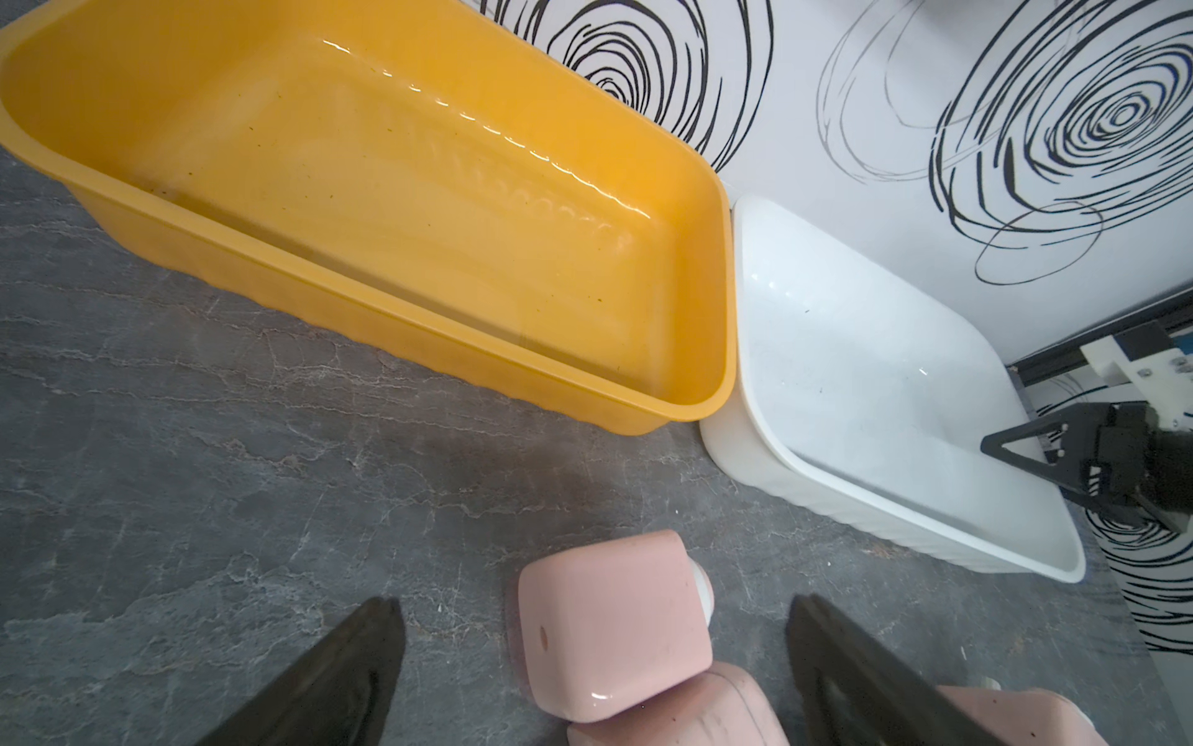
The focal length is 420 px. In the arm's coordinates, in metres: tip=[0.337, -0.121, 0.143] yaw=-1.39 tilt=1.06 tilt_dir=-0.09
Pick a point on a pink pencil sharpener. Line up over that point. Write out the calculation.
Pink pencil sharpener: pixel (606, 637)
Where the gripper would land: (470, 624)
Gap right in the picture ≈ 0.035 m
Gap up in the picture ≈ -0.005 m
Picture right, in the arm's axes = (cos(yaw), sin(yaw)) = (cos(-1.39), sin(-1.39)) = (0.180, -0.984)
Picture up, in the arm's axes = (-sin(yaw), cos(yaw)) = (0.984, 0.180)
Move = gap right × picture right + gap up × picture up = 0.035 × (0.180, -0.984) + (-0.005) × (0.984, 0.180) = (0.001, -0.035) m
Target = tip + move = (0.337, -0.121) + (0.001, -0.035) = (0.338, -0.156) m
Distance to move = √(0.001² + (-0.035)²) = 0.035 m
Lined up already (within 0.02 m)? 0.035 ≥ 0.02, so no
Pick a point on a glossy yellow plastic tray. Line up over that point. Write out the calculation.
Glossy yellow plastic tray: pixel (401, 194)
Where the gripper would land: (470, 624)
Gap right in the picture ≈ -0.084 m
Gap up in the picture ≈ 0.243 m
Picture right, in the arm's axes = (cos(yaw), sin(yaw)) = (cos(-1.39), sin(-1.39)) = (0.180, -0.984)
Picture up, in the arm's axes = (-sin(yaw), cos(yaw)) = (0.984, 0.180)
Move = gap right × picture right + gap up × picture up = -0.084 × (0.180, -0.984) + 0.243 × (0.984, 0.180) = (0.224, 0.126) m
Target = tip + move = (0.337, -0.121) + (0.224, 0.126) = (0.561, 0.005) m
Distance to move = √(0.224² + 0.126²) = 0.257 m
Lined up already (within 0.02 m)? 0.257 ≥ 0.02, so no
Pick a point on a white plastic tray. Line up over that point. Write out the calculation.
White plastic tray: pixel (839, 360)
Where the gripper would land: (470, 624)
Gap right in the picture ≈ 0.343 m
Gap up in the picture ≈ 0.224 m
Picture right, in the arm's axes = (cos(yaw), sin(yaw)) = (cos(-1.39), sin(-1.39)) = (0.180, -0.984)
Picture up, in the arm's axes = (-sin(yaw), cos(yaw)) = (0.984, 0.180)
Move = gap right × picture right + gap up × picture up = 0.343 × (0.180, -0.984) + 0.224 × (0.984, 0.180) = (0.282, -0.297) m
Target = tip + move = (0.337, -0.121) + (0.282, -0.297) = (0.619, -0.418) m
Distance to move = √(0.282² + (-0.297)²) = 0.410 m
Lined up already (within 0.02 m)? 0.410 ≥ 0.02, so no
